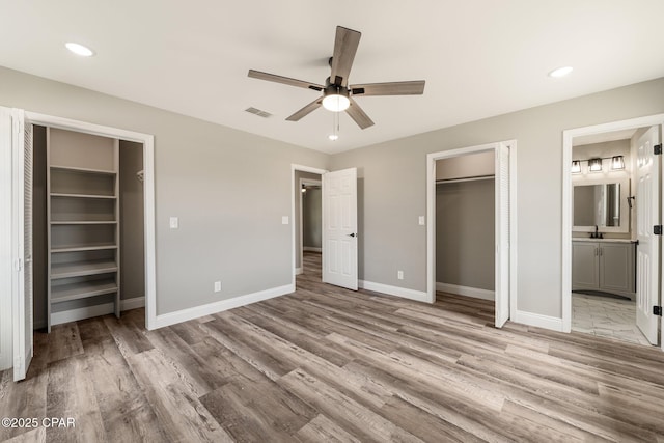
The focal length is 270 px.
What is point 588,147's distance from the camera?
4559 millimetres

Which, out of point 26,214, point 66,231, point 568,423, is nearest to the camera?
point 568,423

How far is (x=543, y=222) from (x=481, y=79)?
1788mm

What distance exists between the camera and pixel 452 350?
2576 millimetres

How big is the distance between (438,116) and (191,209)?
3331 mm

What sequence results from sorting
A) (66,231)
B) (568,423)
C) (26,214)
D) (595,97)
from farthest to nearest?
1. (66,231)
2. (595,97)
3. (26,214)
4. (568,423)

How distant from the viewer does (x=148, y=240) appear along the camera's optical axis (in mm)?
3059

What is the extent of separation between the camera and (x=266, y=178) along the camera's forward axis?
4219 mm

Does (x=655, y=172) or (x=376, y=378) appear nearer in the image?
(x=376, y=378)

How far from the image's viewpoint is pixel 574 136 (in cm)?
290

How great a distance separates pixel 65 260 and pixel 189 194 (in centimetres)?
180

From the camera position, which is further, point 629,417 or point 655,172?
point 655,172

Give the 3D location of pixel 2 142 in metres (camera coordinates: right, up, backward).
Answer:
(-2.51, 0.60, -2.05)

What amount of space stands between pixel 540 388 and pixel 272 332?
7.94 ft

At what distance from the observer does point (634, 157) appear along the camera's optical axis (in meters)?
3.98

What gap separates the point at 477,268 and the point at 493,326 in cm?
133

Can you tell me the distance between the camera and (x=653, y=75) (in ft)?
8.01

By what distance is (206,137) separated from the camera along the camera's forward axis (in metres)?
3.54

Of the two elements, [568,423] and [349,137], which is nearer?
[568,423]

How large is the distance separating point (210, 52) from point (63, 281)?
343 centimetres

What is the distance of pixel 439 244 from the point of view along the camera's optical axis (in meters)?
4.70

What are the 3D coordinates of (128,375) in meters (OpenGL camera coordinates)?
(-1.65, -1.25, -2.18)

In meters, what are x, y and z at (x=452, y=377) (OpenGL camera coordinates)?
(0.96, -1.24, -2.14)
